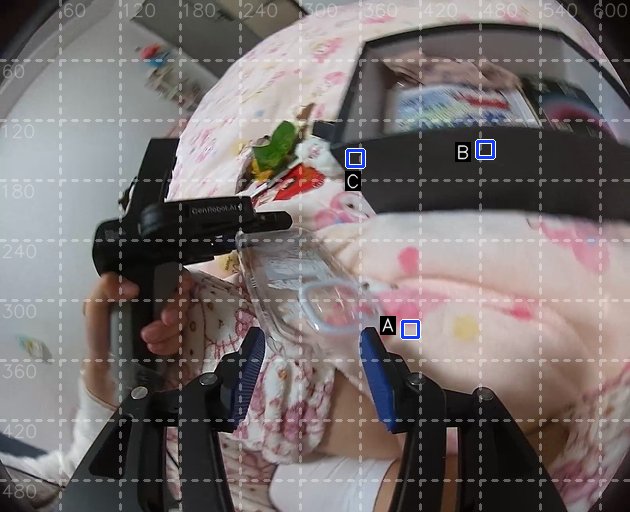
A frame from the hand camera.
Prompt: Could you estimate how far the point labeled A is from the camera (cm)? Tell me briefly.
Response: 14.1 cm.

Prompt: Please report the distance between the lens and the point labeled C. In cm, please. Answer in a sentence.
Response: It's about 15.6 cm away.

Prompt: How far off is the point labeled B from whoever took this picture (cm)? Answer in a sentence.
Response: The camera is 10.3 cm from the point labeled B.

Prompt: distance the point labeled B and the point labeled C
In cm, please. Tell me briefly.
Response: Somewhere around 8.9 cm.

